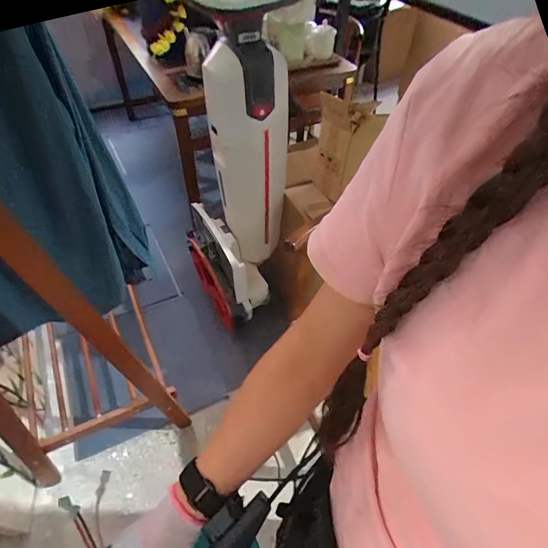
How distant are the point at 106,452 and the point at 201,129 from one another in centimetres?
130.5

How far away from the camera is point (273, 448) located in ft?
1.214

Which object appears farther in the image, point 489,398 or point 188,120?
point 188,120

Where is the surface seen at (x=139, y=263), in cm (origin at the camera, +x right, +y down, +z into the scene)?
(-30.4, -2.5, 84.9)

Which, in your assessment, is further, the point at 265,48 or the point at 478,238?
the point at 265,48

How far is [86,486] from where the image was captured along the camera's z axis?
117.0 cm

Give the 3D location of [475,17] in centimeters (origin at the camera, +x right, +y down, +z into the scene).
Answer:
(59.2, -75.4, 110.3)

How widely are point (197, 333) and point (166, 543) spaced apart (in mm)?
1175

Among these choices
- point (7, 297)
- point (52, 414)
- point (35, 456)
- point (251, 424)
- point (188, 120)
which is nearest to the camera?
point (251, 424)

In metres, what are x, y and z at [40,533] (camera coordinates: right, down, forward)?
(-0.671, 0.743, 1.074)

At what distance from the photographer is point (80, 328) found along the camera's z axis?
0.778 meters

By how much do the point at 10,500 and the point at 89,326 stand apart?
65.9 centimetres

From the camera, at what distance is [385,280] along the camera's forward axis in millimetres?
200

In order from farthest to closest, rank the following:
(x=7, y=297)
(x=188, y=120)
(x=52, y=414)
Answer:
(x=188, y=120) → (x=52, y=414) → (x=7, y=297)

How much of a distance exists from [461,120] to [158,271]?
1.480 metres

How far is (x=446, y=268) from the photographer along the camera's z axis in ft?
0.594

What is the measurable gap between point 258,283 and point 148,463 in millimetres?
720

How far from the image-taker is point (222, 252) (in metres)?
1.343

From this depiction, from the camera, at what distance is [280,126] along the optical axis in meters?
1.137

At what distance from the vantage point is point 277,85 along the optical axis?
103.1cm

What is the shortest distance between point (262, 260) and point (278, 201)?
0.808ft

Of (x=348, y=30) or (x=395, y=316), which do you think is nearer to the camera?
(x=395, y=316)

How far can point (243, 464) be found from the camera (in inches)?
14.32
